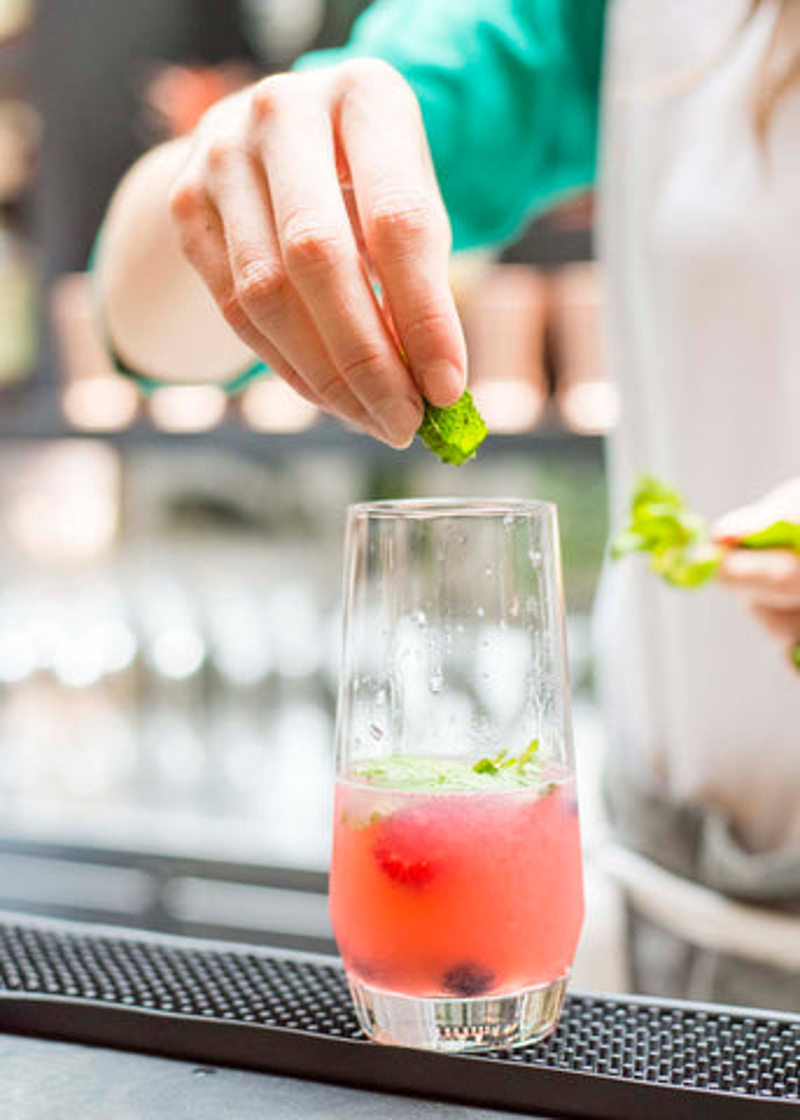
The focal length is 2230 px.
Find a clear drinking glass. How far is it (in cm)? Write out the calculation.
Location: (453, 775)
Opposite edges: (448, 500), (458, 1046)
Apparent span = √((458 - 448)² + (1046 - 500)²) = 546 px
True span ≈ 15.3 cm
Distance from the camera = focal length · true span / apparent span = 2230 · 15.3 / 546 = 62.5 cm
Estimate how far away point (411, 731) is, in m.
0.628
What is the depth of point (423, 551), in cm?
62.3
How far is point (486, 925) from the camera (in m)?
0.619
